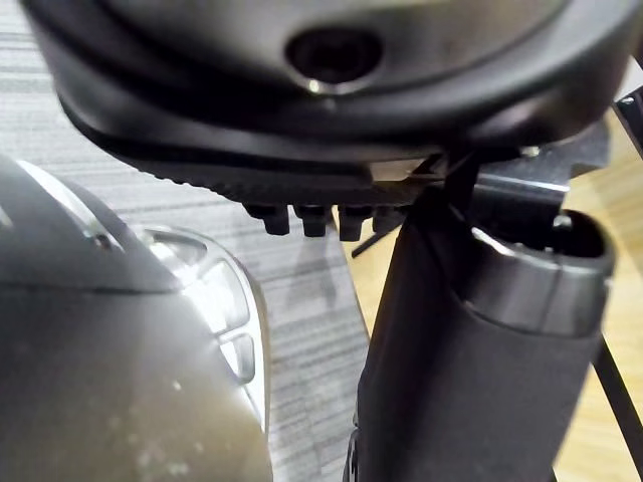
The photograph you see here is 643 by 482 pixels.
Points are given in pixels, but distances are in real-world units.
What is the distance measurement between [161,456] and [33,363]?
0.061 m

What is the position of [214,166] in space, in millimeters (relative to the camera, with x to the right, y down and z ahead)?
(-24, -18, 60)

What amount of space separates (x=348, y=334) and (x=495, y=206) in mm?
595

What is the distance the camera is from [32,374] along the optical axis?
9.1 centimetres

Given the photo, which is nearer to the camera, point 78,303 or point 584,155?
point 584,155

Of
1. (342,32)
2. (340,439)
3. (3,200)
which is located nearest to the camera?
(342,32)

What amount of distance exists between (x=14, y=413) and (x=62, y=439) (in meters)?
0.016

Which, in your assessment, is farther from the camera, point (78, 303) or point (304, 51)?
point (78, 303)

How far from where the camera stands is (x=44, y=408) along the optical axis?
3.48 inches

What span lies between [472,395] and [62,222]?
0.192 m

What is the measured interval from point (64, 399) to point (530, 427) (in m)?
0.131

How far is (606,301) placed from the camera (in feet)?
0.156

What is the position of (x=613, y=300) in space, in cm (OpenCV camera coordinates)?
(19.2, 2.9, 20.6)

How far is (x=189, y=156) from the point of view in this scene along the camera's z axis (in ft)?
0.188

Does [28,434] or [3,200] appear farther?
[3,200]

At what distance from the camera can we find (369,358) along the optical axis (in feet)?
0.265

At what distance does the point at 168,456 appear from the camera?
0.125 metres

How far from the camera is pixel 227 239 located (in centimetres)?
60.1

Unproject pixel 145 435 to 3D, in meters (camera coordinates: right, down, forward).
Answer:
(-0.076, 0.071, 0.119)

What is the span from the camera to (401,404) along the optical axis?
62mm

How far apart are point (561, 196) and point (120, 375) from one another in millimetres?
155

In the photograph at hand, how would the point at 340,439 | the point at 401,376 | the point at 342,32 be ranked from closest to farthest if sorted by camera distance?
the point at 342,32 < the point at 401,376 < the point at 340,439

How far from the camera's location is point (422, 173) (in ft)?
0.208
